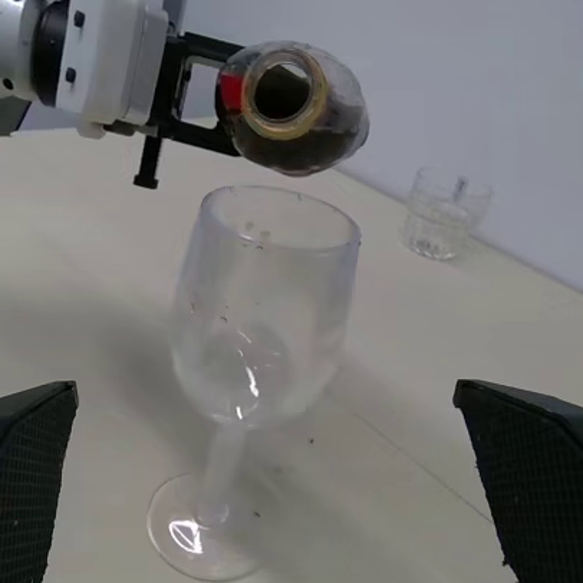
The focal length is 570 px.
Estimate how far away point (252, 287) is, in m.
0.194
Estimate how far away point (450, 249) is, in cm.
62.4
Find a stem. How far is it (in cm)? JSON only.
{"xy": [218, 494], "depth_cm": 29.6}
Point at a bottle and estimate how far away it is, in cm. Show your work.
Location: (292, 108)
Edge pixels: (261, 45), (324, 170)
Size in the image = √((324 - 261)² + (170 - 45)²) = 140 px
Real size ≈ 5.3 cm
Depth = focal length · real size / size in the image = 570 · 5.3 / 140 = 21.6 cm
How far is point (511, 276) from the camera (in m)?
0.634
